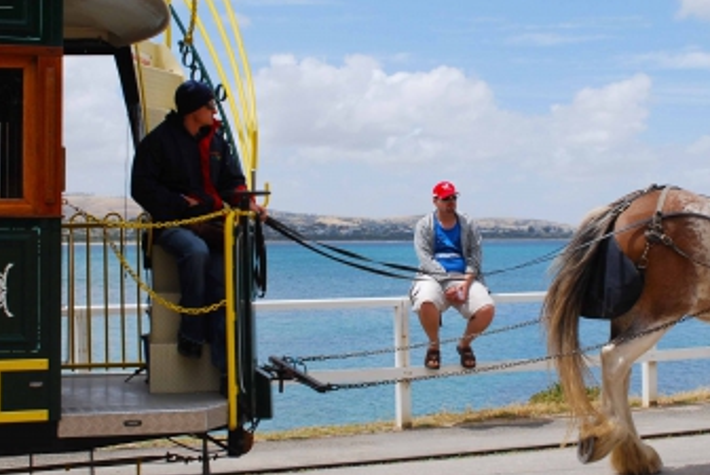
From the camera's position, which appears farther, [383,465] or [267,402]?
[383,465]

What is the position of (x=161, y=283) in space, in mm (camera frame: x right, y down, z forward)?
(-1150, 276, 7431)

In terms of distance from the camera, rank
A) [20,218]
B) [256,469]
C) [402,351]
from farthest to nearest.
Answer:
[402,351]
[256,469]
[20,218]

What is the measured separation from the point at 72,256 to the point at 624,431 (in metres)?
3.85

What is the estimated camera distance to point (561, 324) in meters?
8.42

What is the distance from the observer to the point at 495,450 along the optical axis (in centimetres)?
947

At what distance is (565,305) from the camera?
27.6 feet

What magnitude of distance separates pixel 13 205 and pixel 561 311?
12.8 feet

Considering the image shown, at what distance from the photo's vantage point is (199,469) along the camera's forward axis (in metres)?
8.85

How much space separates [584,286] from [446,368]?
2.31 meters

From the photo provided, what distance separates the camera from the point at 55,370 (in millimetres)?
6264

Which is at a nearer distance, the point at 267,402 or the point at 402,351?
the point at 267,402

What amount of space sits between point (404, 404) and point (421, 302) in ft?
3.57

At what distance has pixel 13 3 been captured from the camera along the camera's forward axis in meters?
6.20

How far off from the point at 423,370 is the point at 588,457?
2.34 m

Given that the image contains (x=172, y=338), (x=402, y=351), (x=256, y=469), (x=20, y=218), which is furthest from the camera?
(x=402, y=351)

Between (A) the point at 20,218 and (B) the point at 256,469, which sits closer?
(A) the point at 20,218

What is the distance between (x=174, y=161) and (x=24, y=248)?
1.32m

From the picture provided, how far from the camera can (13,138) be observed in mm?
6250

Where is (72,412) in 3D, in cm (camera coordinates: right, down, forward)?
(-144, 90, 643)

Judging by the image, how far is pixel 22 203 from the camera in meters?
6.20

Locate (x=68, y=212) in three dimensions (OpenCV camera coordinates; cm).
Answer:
(-234, -21, 1021)

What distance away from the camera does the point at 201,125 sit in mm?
7389
